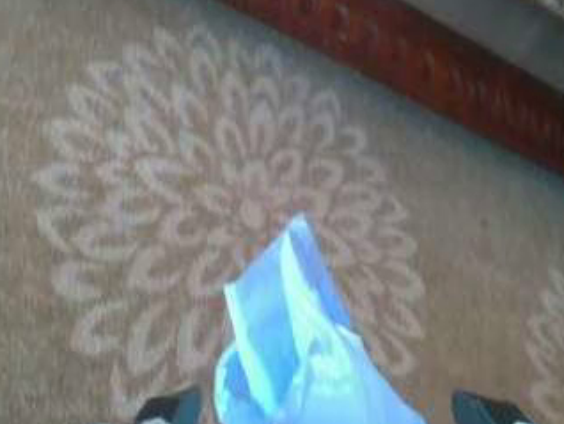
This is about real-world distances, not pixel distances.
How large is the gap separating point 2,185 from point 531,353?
0.630m

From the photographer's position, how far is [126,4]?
2.365 ft

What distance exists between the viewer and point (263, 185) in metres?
0.679

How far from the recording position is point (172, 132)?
66.1cm

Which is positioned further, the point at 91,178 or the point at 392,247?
the point at 392,247

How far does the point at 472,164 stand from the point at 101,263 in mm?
561

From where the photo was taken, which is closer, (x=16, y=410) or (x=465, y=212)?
(x=16, y=410)

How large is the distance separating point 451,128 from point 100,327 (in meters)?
0.580

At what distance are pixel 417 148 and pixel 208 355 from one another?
0.420m

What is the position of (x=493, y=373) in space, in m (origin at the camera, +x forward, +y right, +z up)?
(0.690, 0.257, -0.146)

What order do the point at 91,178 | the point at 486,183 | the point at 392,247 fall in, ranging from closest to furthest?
the point at 91,178 → the point at 392,247 → the point at 486,183

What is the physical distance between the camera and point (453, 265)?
2.448ft

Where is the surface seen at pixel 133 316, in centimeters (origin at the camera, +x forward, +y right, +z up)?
(54.1, -13.7, -7.3)

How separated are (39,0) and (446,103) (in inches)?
19.48

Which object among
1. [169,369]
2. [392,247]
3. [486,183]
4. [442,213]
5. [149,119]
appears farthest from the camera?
[486,183]

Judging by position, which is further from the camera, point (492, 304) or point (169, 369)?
point (492, 304)

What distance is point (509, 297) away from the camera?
76.4 centimetres

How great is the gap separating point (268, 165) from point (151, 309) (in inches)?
8.33

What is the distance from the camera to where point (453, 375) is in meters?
0.661

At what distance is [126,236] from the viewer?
1.894ft

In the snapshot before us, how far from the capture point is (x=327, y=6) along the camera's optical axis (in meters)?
0.662

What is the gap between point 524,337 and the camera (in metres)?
0.739

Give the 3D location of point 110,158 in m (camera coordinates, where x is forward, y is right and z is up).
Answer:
(0.611, -0.178, 0.042)
